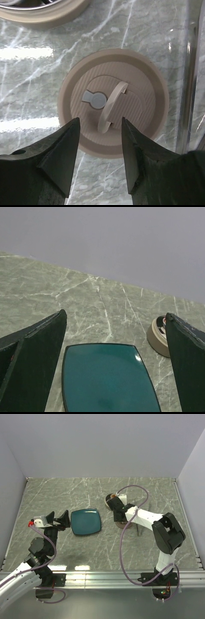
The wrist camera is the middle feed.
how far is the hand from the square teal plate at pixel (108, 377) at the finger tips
29.2 cm
